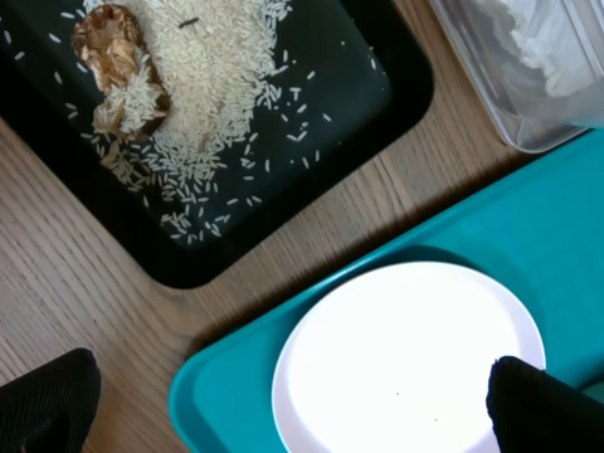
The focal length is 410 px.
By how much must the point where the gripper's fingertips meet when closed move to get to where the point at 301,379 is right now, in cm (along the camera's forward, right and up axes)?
(18.8, 0.2, -7.2)

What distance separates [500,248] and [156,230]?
0.739 ft

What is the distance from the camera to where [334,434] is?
300mm

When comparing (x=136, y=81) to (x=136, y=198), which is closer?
(x=136, y=81)

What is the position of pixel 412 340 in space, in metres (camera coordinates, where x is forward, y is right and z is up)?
(0.283, 0.076, -0.079)

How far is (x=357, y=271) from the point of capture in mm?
267

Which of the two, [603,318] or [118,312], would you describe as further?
[603,318]

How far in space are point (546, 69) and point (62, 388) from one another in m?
0.225

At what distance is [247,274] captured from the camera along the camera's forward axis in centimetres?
26.9

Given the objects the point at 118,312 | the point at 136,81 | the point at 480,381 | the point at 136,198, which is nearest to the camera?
the point at 136,81

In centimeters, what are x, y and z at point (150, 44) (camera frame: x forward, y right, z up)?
(21.8, -8.2, 9.8)

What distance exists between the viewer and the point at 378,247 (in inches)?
10.66

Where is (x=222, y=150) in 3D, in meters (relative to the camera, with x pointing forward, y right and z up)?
(0.245, -0.048, 0.046)

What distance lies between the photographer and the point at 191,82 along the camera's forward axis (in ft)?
0.750

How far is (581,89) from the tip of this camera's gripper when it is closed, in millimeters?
173

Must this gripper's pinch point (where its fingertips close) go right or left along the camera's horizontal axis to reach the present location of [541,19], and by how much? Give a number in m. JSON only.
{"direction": "right", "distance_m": 0.104}

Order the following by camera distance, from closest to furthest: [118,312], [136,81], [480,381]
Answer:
[136,81] → [118,312] → [480,381]

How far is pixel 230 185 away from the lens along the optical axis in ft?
0.826

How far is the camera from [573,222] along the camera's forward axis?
275 millimetres

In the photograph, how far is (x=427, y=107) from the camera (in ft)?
0.791

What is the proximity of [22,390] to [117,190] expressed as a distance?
0.193 meters

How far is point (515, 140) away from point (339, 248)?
12.7 centimetres

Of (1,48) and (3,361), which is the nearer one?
(1,48)

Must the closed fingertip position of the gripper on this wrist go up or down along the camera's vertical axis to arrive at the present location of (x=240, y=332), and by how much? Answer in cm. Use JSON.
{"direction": "down", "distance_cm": 3.5}

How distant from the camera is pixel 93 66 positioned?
207 millimetres

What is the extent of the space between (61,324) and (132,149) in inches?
5.13

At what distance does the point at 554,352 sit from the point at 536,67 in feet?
0.689
